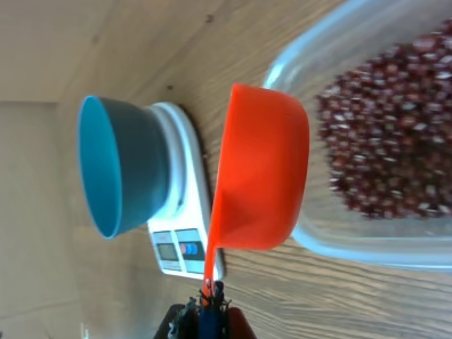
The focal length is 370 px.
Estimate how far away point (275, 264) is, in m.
0.340
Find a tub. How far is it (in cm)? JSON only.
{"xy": [426, 248], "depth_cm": 14.5}
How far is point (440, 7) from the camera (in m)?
0.157
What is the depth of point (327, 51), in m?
0.191
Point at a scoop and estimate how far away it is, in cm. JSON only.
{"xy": [255, 170], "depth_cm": 12.1}
